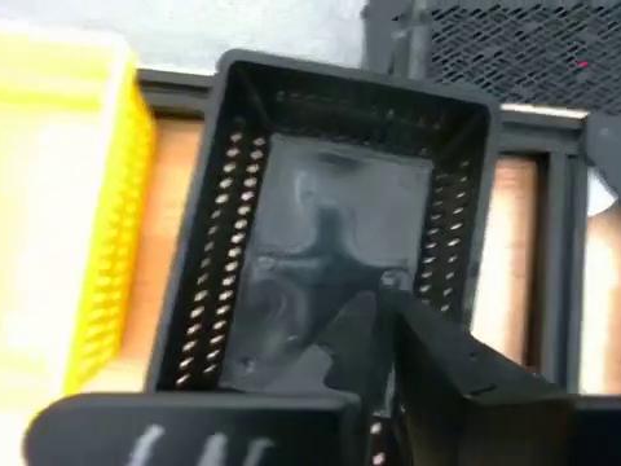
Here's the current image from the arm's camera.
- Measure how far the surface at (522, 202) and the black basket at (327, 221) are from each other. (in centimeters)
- Around 10.0cm.
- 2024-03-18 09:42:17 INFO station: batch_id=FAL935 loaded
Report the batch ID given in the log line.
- The batch ID is FAL935.
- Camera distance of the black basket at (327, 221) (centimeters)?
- Around 20.7cm.
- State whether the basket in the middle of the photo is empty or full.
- The basket in the middle is empty.
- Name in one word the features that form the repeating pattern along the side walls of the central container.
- Holes
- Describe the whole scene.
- A black plastic basket with perforated sides sits in the middle, with part of a yellow basket to its left. Dark gripper parts reach in from the bottom edge, and a black mesh surface is visible at the top right. Light wood-coloured areas and dark frame bars show around the baskets.
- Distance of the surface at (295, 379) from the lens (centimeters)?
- Around 6.2cm.
